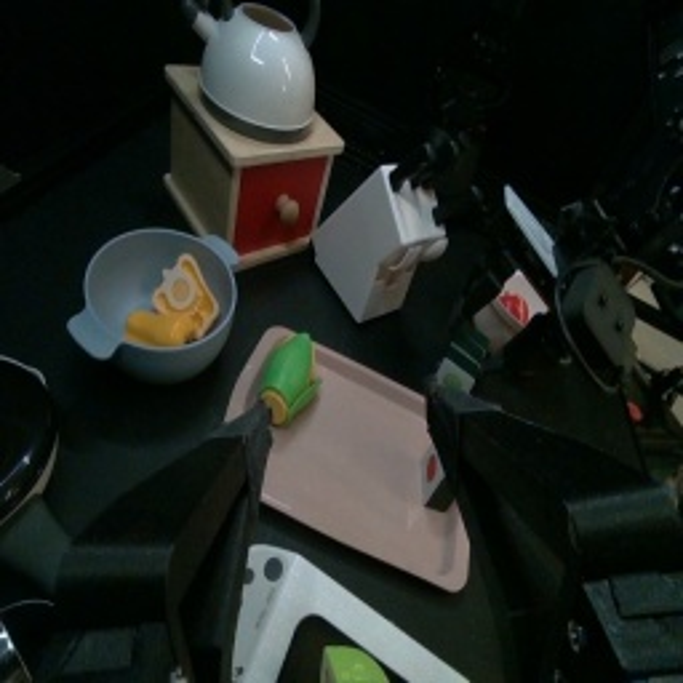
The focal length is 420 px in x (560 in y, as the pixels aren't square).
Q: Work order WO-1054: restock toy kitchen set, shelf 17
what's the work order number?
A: The work order number is WO-1054.
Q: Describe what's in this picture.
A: Gripper fingers reach over a dark surface with toy kitchen items, including a pink tray holding a toy corn cob, a bowl with yellow pieces, and a white kettle on a wooden box with a red front.
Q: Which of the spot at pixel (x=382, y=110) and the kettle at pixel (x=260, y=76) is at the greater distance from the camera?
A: spot at pixel (x=382, y=110)
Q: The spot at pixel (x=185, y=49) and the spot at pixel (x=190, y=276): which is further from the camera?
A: spot at pixel (x=185, y=49)
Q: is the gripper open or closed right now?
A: The gripper is open.
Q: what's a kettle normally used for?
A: Boiling water
